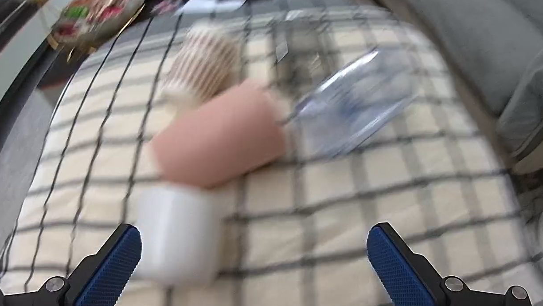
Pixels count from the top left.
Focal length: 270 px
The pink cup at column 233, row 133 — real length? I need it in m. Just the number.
0.106
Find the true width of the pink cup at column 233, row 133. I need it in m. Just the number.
0.067
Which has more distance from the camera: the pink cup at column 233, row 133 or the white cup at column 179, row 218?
pink cup
